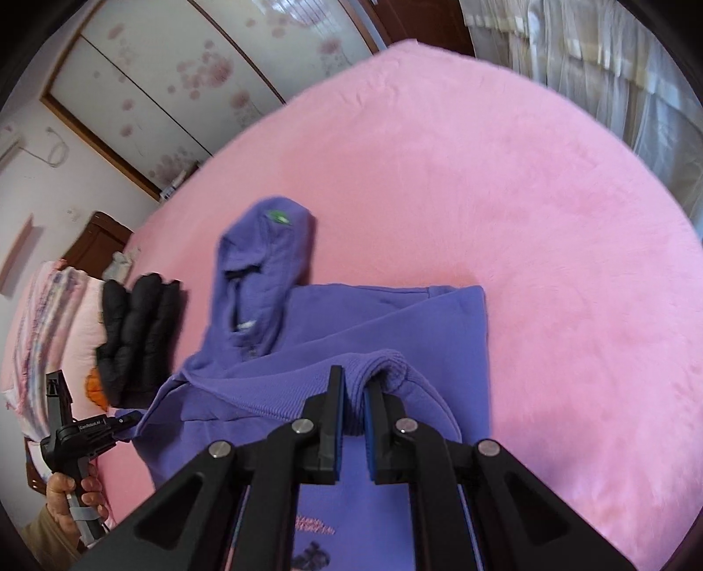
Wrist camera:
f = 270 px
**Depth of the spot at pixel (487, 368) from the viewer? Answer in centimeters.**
~19.3 centimeters.

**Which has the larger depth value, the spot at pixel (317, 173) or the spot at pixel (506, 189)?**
The spot at pixel (317, 173).

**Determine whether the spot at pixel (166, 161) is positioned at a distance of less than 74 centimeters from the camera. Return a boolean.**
False

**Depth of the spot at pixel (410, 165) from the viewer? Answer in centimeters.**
~34.5 centimeters.

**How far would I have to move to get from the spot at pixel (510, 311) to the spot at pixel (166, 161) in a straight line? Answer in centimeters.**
~245.3 centimeters.

